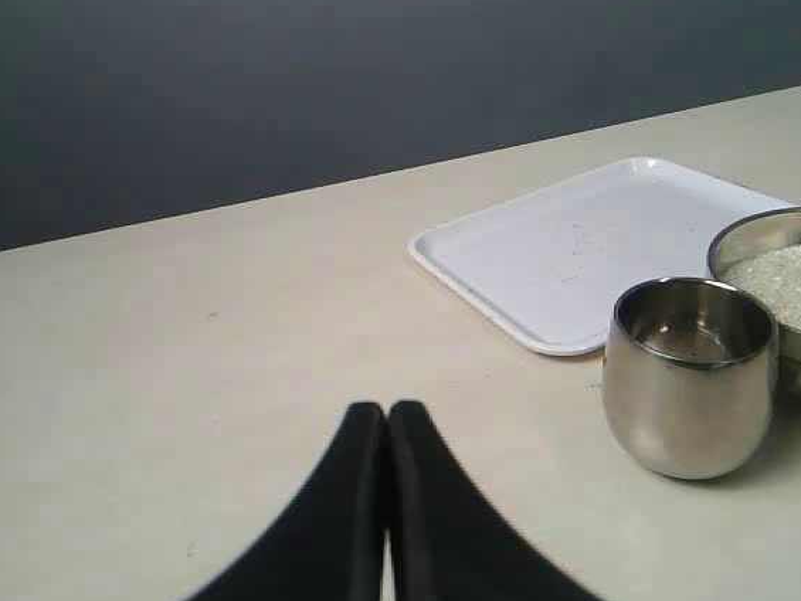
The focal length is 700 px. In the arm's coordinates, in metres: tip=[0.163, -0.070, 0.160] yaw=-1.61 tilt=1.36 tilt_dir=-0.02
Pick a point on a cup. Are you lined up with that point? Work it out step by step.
Cup: at (692, 374)
Going straight down, the gripper lands: below the picture
Error right in the picture: about 0.126 m
Error up in the picture: about 0.152 m
Picture right, in the arm's axes = (cos(yaw), sin(yaw)) = (cos(-1.61), sin(-1.61)) = (-0.039, -0.999)
Picture up, in the arm's axes = (-sin(yaw), cos(yaw)) = (0.999, -0.039)
Move = error right * picture right + error up * picture up = 0.126 * (-0.039, -0.999) + 0.152 * (0.999, -0.039) = (0.147, -0.132) m
Goal = tip + move = (0.163, -0.070) + (0.147, -0.132) = (0.310, -0.202) m
Distance to move = sqrt(0.147^2 + (-0.132)^2) = 0.198 m
Lined up (within 0.02 m)? 0.198 >= 0.02, so no
